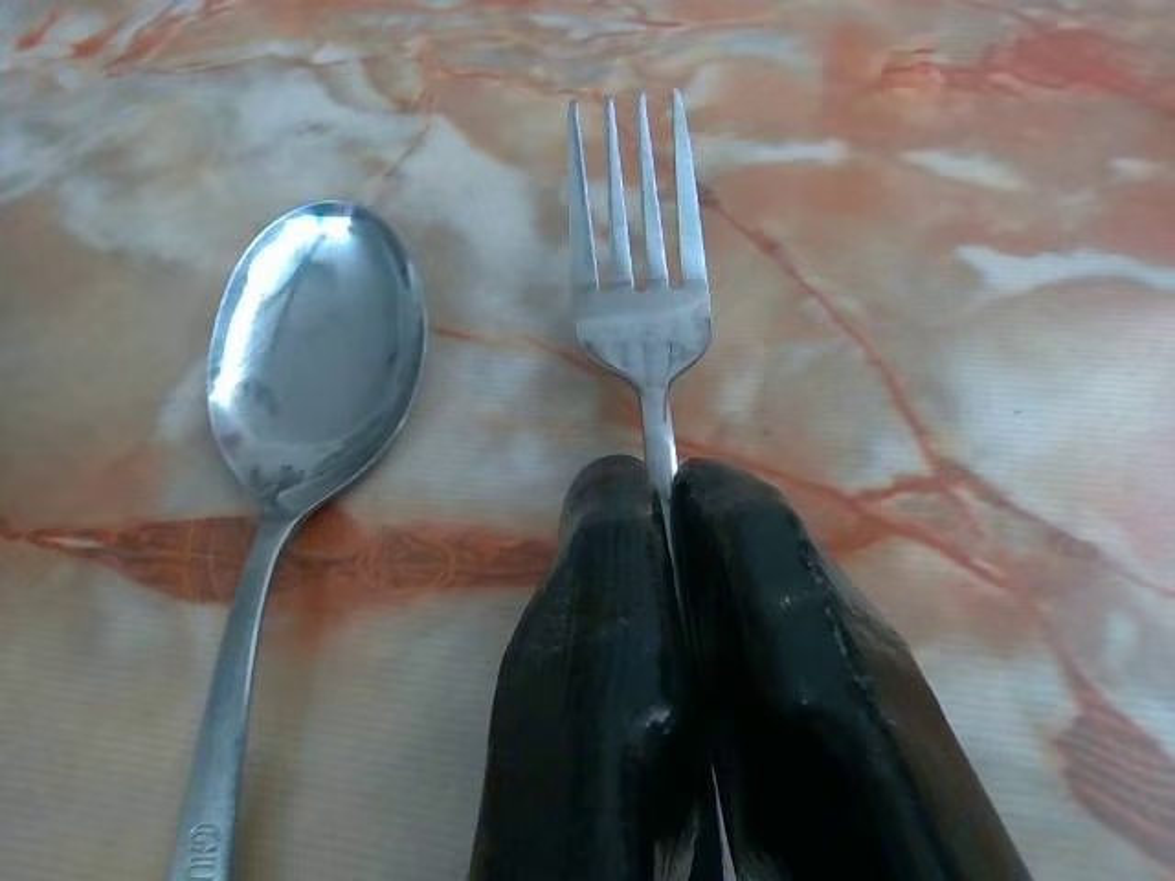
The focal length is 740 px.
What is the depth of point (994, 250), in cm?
14.3
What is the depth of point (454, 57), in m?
0.200
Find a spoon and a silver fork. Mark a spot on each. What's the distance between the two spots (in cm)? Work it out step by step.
Spoon: at (316, 353), depth ≈ 13.3 cm
Silver fork: at (647, 334), depth ≈ 13.4 cm
Offset across the image ≈ 6.0 cm
Depth offset = 13.4 - 13.3 = 0.1 cm
Total distance = √(offset across the image² + depth offset²) = √(6.0² + 0.1²) = 6.0 cm
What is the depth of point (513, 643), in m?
0.070
